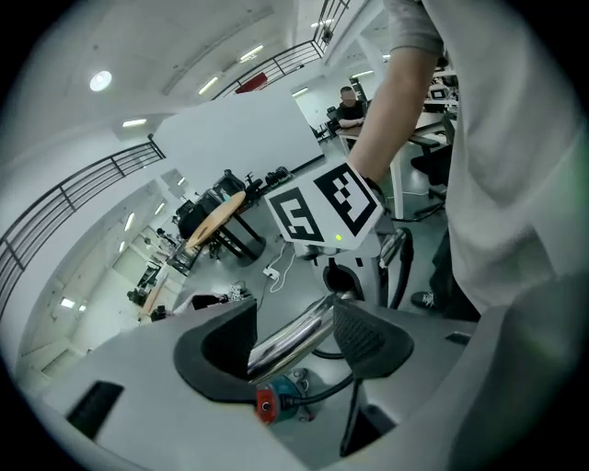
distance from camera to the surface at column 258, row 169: 361.5 centimetres
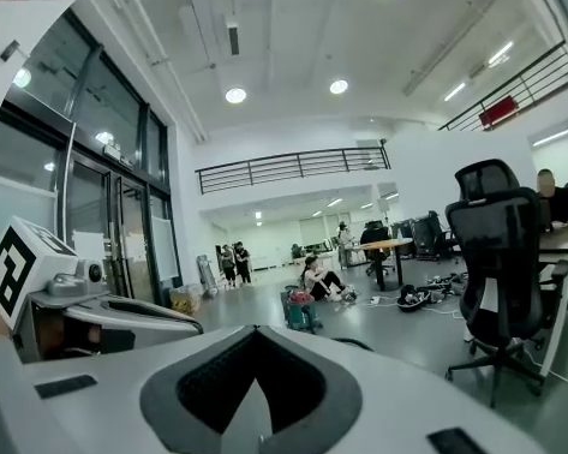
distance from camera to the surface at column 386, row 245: 251.3 centimetres
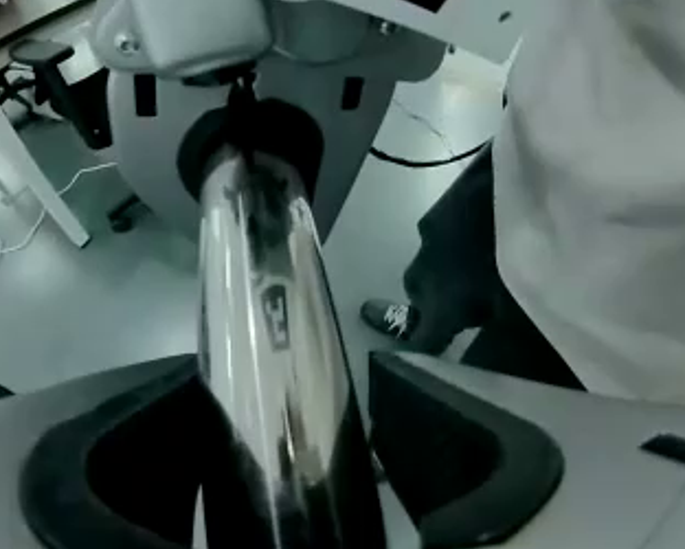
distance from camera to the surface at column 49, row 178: 114.6 centimetres
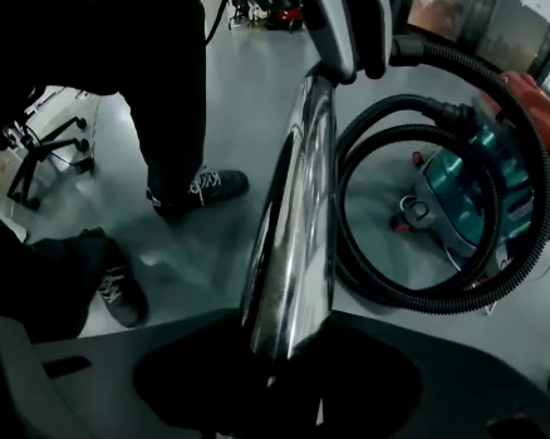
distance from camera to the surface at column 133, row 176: 63.7 centimetres
